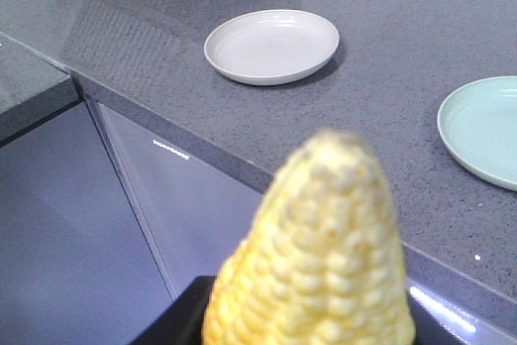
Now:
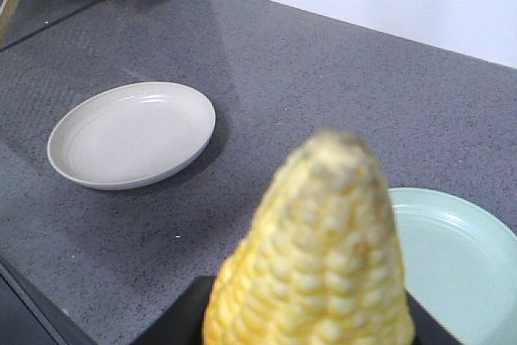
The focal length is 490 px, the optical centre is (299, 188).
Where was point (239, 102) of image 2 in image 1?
[347, 27]
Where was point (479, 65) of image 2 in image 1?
out of view
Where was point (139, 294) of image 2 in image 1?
hidden
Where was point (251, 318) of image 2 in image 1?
moved
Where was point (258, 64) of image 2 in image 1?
[357, 0]
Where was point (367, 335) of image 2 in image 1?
moved
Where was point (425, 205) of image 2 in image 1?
out of view
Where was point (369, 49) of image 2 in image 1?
out of view
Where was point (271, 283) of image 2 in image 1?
moved
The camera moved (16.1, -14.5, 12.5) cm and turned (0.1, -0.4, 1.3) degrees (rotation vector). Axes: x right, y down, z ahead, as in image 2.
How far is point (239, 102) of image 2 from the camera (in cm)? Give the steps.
In image 1: (347, 27)
Lens distortion: small
Corrected for the turn = (347, 27) rotated by (-0.1, 0.4, -1.3) degrees = (347, 27)
Parallax in x = 347 - 239 = 108 px
Pixels from centre = 347 - 299 = 48 px
Depth = (focal length * move right - pixels from centre * move ahead) / parallax = (490 * 16.1 - 48 * 12.5) / 108 = (7889 - 600) / 108 = 7289 / 108 = 67.5 cm
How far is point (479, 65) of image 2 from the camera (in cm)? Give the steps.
In image 1: out of view, so can't triangulate
Estimated depth: about 68.3 cm
